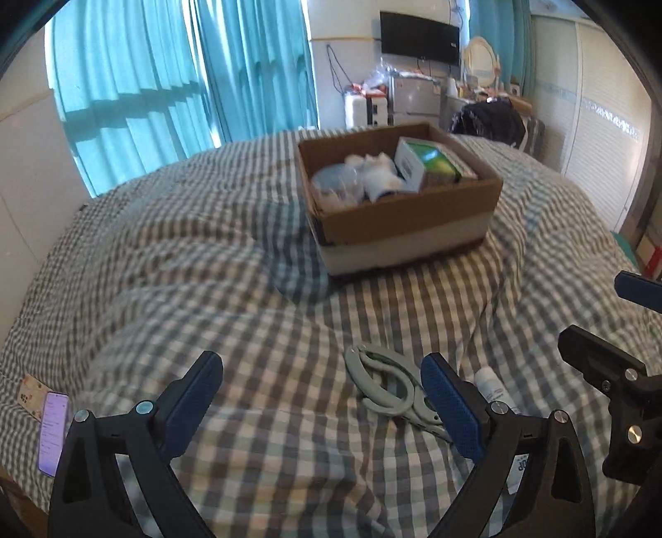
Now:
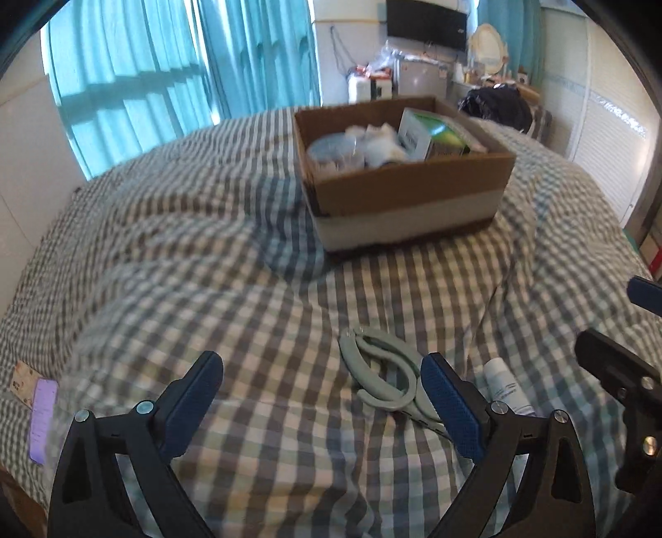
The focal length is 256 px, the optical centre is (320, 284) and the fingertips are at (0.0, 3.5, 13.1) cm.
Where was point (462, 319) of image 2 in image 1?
[455, 334]
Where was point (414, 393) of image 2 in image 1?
[412, 400]
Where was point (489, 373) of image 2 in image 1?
[479, 381]
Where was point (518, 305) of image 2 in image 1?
[506, 319]
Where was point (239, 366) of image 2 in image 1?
[259, 380]
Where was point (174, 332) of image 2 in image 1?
[199, 352]
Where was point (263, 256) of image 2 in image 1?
[273, 281]
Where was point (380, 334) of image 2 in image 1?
[381, 349]
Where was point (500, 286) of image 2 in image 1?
[490, 302]
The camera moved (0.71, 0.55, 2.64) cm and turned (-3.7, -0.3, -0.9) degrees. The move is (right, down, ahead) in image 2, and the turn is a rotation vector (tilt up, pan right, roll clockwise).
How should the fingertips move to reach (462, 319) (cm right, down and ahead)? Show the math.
Same point in image 1: (455, 334)
Lens distortion: too large to triangulate
Estimated depth ≈ 20.7 cm
Right of the camera ≈ 13.0 cm
Down from the camera ≈ 3.2 cm
Offset = (right, down, depth) - fingertips = (13.0, 3.2, 20.7) - (0.0, 3.5, 13.1) = (13.0, -0.3, 7.6) cm
Is that point where the fingertips would close? no
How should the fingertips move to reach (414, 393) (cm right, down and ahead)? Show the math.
Same point in image 1: (412, 400)
Lens distortion: too large to triangulate
Estimated depth ≈ 16.6 cm
Right of the camera ≈ 6.8 cm
Down from the camera ≈ 8.0 cm
Offset = (right, down, depth) - fingertips = (6.8, 8.0, 16.6) - (0.0, 3.5, 13.1) = (6.8, 4.5, 3.5) cm
Is that point where the fingertips would close? no
